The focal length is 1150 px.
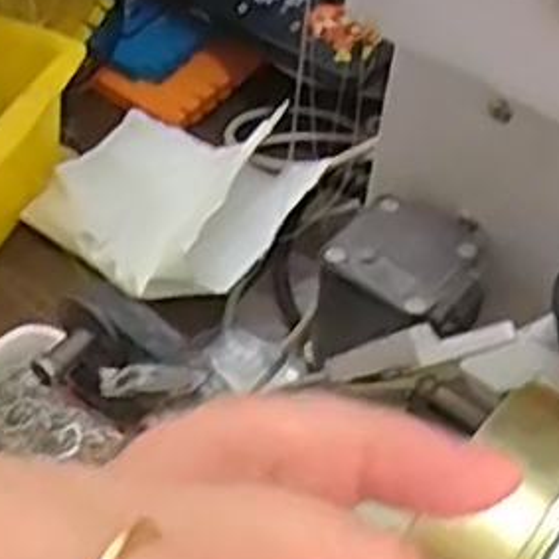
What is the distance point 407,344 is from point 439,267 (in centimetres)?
10.9

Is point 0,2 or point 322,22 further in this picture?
point 322,22

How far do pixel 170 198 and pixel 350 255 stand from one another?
6.24 inches

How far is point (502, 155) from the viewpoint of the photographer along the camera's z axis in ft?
1.210

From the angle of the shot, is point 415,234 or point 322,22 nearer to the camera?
point 415,234

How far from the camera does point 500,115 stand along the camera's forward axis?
355mm

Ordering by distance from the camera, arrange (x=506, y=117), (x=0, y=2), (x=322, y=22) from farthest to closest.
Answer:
(x=322, y=22) > (x=0, y=2) > (x=506, y=117)

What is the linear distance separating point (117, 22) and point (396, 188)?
23.8 centimetres

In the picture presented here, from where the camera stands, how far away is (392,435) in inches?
6.04

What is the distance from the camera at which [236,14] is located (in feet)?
1.885

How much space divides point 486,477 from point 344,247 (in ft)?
0.739

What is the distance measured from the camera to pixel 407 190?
0.394m

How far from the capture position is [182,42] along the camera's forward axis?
0.575 m

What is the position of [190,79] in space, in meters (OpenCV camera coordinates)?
(-0.045, -0.101, 0.573)

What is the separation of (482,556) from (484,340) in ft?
0.232

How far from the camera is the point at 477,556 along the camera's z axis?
0.204 metres

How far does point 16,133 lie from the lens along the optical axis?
45.4 centimetres

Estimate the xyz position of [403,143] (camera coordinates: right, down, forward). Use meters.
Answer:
(0.042, -0.045, 0.381)

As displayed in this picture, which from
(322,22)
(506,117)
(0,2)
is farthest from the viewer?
(322,22)

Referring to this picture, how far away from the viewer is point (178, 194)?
515 mm

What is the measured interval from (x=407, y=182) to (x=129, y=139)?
0.670 feet

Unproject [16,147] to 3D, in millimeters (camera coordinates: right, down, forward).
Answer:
(-105, -53, 455)
